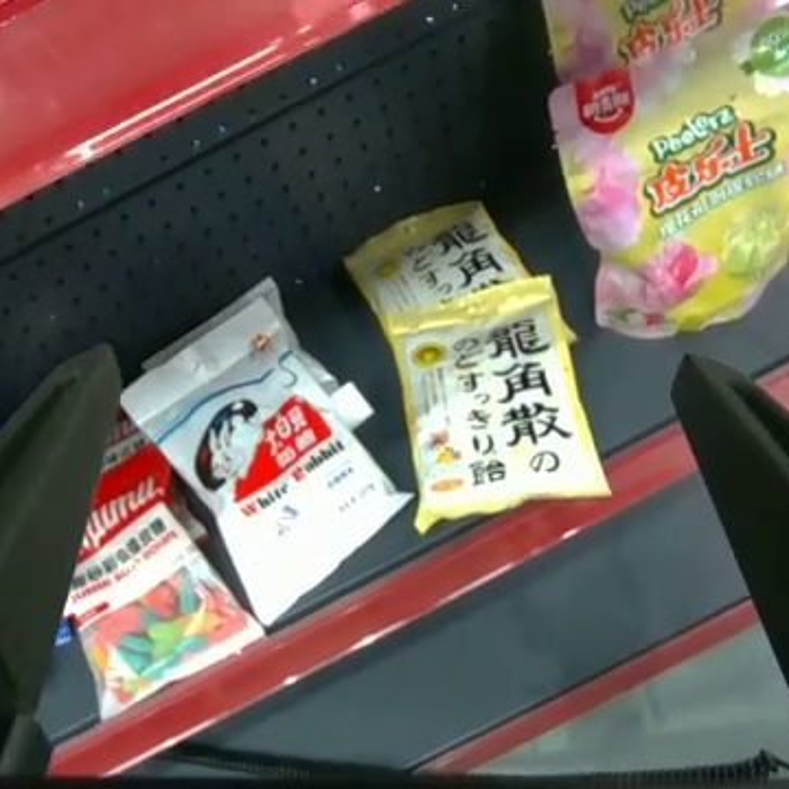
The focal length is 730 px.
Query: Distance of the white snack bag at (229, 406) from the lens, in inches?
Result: Roughly 21.9 in.
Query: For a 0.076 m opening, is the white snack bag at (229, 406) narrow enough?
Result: No.
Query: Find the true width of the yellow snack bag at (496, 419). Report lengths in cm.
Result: Roughly 12.2 cm.
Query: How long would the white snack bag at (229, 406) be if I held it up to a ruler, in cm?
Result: Roughly 21.2 cm.
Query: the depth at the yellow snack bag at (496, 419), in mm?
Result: Roughly 518 mm.
